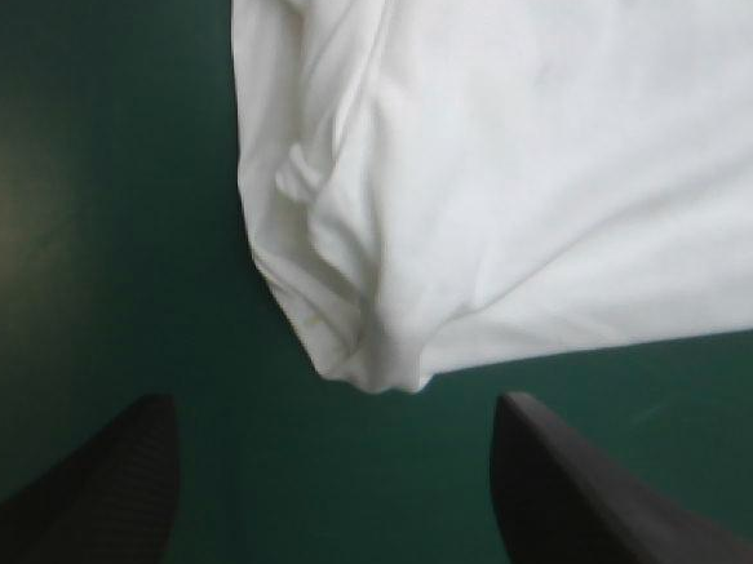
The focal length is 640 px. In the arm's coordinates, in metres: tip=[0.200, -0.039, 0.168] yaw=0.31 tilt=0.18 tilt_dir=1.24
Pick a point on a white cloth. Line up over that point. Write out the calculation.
White cloth: pixel (484, 180)
Going straight down, the gripper lands at: (311, 317)
Error right in the picture ≈ 0.051 m
Error up in the picture ≈ 0.041 m
Picture right, in the arm's axes = (cos(yaw), sin(yaw)) = (cos(0.31), sin(0.31)) = (0.952, 0.305)
Picture up, in the arm's axes = (-sin(yaw), cos(yaw)) = (-0.305, 0.952)
Move = error right * picture right + error up * picture up = 0.051 * (0.952, 0.305) + 0.041 * (-0.305, 0.952) = (0.036, 0.055) m
Target = tip + move = (0.200, -0.039) + (0.036, 0.055) = (0.236, 0.016) m
Distance to move = sqrt(0.036^2 + 0.055^2) = 0.066 m
Lined up before the move (within 0.02 m)? 0.066 >= 0.02, so no
